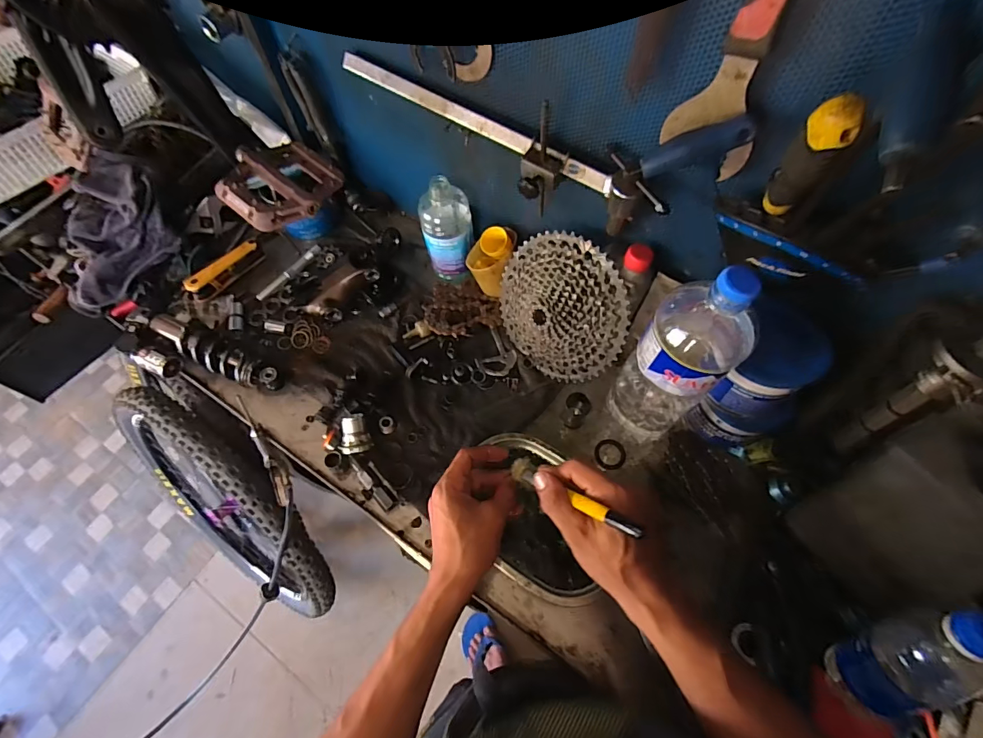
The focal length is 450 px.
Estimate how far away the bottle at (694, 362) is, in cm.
46.8
